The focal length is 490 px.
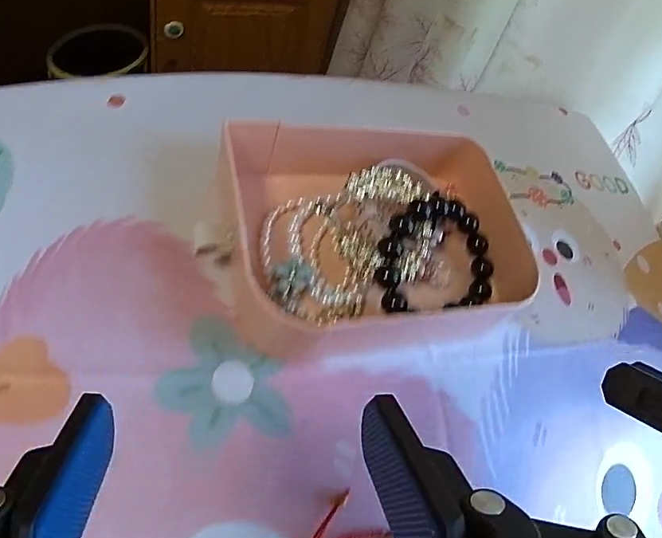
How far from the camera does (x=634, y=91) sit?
1.400 feet

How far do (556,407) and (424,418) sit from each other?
0.101 metres

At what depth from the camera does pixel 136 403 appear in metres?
0.223

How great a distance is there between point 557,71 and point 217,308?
0.431m

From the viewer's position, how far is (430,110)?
403mm

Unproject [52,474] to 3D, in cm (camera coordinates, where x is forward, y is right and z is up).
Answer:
(7.4, -5.0, -3.9)

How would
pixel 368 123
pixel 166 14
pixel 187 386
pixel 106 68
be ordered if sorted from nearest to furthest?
pixel 187 386, pixel 368 123, pixel 166 14, pixel 106 68

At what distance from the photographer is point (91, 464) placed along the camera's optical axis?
0.296 feet

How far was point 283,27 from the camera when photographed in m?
0.830

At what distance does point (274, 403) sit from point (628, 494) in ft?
0.850

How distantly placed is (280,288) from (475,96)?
11.63 inches

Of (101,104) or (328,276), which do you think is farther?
(101,104)

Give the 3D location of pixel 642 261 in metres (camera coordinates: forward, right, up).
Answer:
(0.392, 0.295, 0.009)

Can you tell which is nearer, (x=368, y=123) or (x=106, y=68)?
(x=368, y=123)

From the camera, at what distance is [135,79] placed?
0.338m

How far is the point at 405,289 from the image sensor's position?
0.922ft

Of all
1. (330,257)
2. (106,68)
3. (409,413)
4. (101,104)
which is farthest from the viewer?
(106,68)

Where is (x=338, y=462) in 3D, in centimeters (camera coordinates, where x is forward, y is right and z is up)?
(23.6, 0.6, -9.8)

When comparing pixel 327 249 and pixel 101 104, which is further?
pixel 101 104

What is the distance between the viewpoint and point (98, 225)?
267mm

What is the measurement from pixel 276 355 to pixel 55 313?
122 mm

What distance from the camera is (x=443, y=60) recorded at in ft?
1.902

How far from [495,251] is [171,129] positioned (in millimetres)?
234
